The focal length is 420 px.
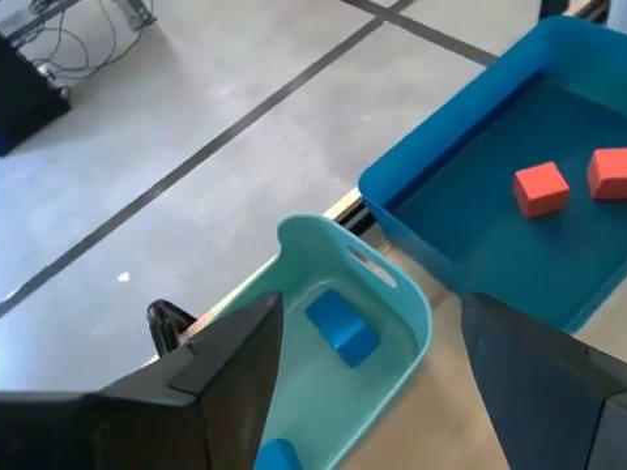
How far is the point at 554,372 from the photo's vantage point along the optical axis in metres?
0.066

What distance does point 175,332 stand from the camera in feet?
1.199

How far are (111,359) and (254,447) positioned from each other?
153.8cm

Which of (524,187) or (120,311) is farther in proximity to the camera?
(120,311)

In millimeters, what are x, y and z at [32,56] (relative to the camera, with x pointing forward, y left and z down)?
(2568, 1633, -1038)

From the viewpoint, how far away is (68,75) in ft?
8.094

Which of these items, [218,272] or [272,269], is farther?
[218,272]

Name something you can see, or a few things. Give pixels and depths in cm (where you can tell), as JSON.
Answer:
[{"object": "teal bin", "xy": [387, 280]}, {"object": "blue block", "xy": [342, 324], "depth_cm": 32.0}]

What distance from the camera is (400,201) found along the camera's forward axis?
38.0 centimetres

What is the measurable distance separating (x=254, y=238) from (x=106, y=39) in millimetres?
1860

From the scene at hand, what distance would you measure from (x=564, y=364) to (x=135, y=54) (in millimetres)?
2798

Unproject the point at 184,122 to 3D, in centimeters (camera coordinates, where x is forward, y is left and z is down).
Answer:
(197.8, 58.4, -51.6)

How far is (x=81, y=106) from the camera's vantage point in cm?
231.7

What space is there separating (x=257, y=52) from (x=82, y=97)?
39.97 inches

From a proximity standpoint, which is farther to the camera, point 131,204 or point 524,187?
point 131,204

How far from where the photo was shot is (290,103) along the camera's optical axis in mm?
1826

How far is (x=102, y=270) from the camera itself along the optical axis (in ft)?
5.389

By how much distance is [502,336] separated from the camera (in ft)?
0.270
